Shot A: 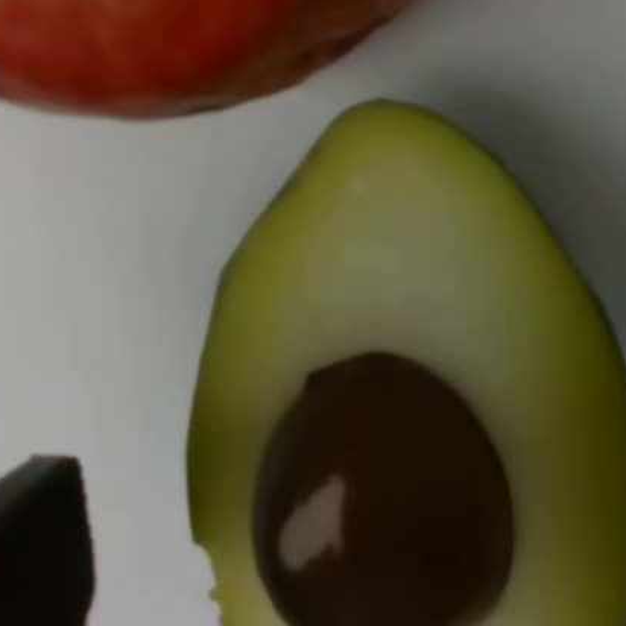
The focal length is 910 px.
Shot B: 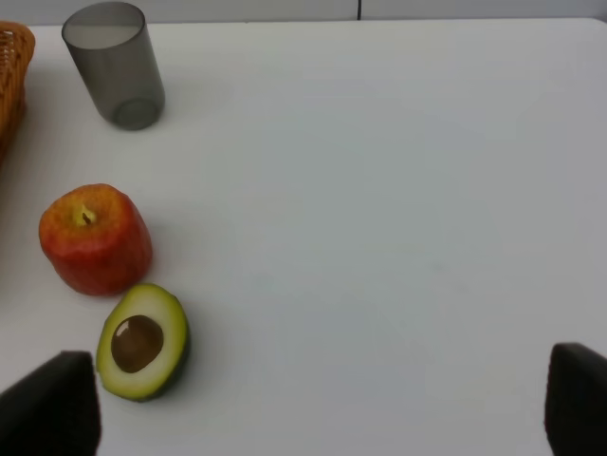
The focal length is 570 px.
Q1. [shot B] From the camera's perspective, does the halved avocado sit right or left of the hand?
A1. left

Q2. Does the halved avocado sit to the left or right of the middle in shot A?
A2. right

